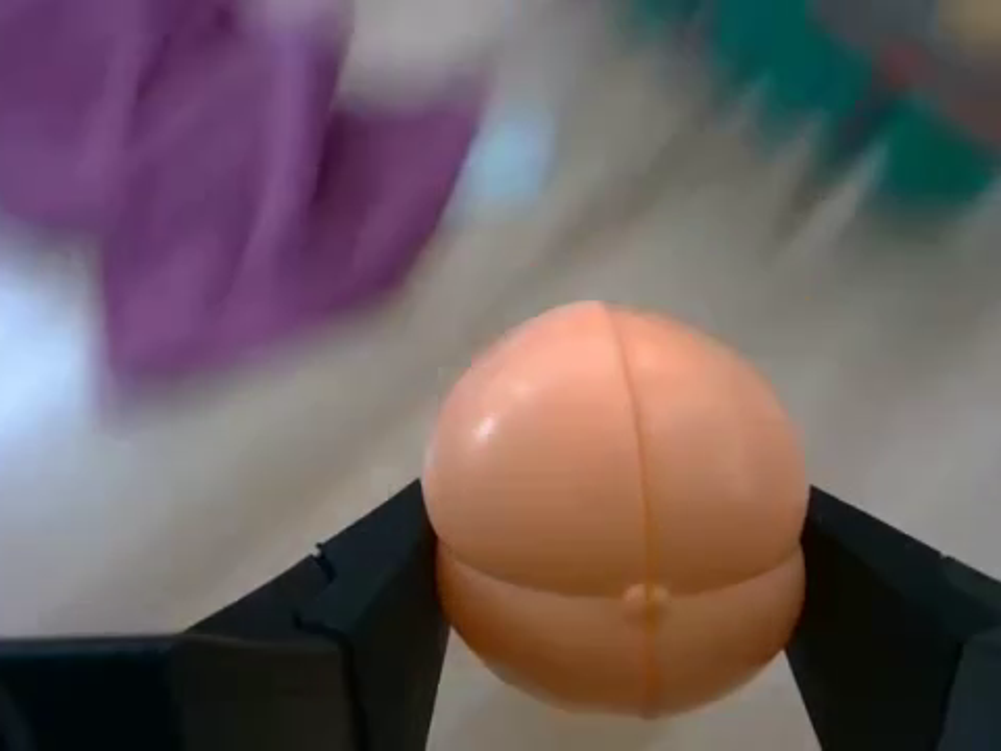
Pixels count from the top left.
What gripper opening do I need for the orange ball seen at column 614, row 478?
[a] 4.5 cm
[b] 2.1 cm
[a] 4.5 cm
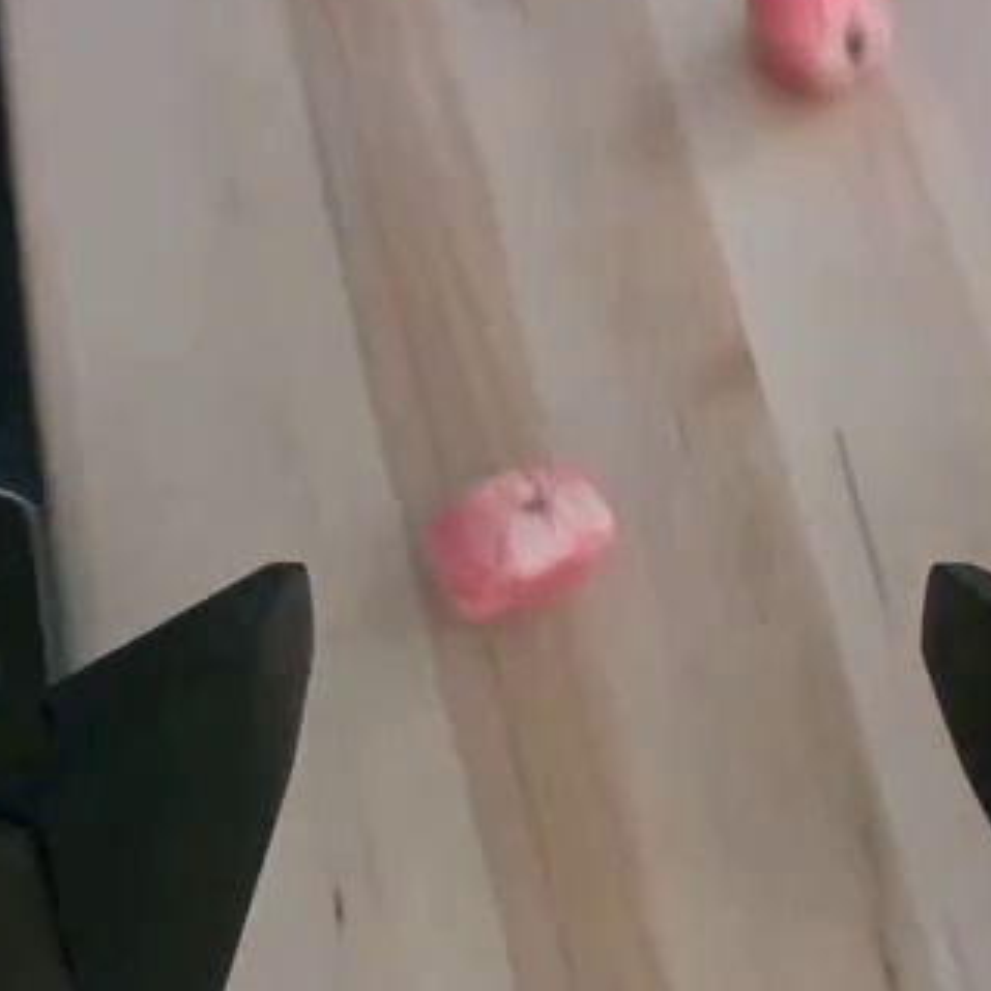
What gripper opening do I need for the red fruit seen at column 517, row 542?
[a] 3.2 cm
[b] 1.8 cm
[a] 3.2 cm
